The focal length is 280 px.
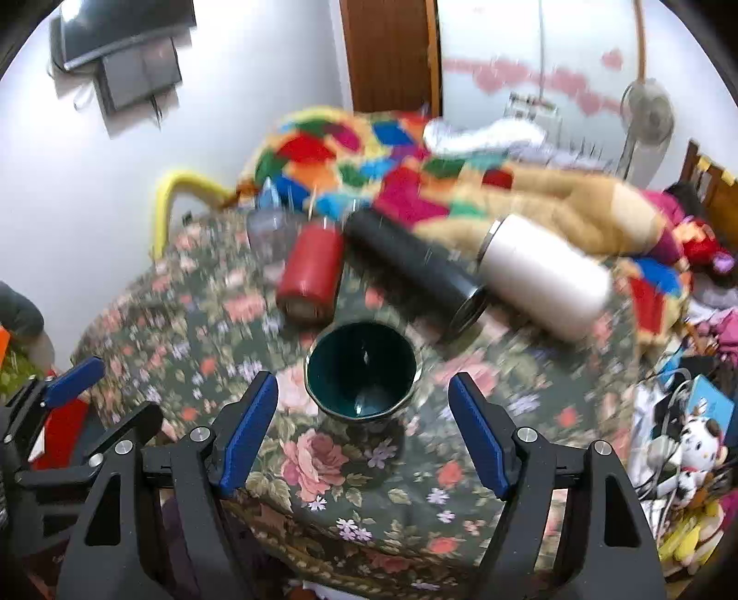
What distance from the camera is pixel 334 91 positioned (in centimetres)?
213.9

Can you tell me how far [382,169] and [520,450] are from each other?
803 millimetres

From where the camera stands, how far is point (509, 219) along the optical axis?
25.5 cm

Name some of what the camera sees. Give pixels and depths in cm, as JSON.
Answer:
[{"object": "black flask", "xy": [415, 273], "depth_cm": 26.5}, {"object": "red bottle", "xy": [310, 273], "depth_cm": 28.1}, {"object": "white flask", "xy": [544, 277], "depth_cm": 22.3}, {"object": "flowery cloth", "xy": [323, 462], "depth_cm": 21.4}, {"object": "cup", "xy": [363, 372], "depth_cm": 22.0}]

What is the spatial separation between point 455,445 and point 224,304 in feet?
1.053

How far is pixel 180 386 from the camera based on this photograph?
277mm

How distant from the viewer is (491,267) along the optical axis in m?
0.259

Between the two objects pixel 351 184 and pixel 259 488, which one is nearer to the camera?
pixel 259 488

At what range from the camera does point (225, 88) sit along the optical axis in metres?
1.132

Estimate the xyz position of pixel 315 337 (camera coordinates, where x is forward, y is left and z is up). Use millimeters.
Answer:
(298, 47, -34)

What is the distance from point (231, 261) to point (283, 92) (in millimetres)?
1904

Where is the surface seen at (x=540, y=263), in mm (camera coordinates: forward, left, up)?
(225, -168, 38)

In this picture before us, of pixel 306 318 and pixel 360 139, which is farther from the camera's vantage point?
pixel 360 139

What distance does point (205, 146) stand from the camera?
1.185 metres

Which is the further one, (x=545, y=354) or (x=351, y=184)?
(x=351, y=184)

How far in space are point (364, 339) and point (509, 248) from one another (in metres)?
0.166

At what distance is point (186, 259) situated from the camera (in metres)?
0.507

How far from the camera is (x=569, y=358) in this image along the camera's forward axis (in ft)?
0.768
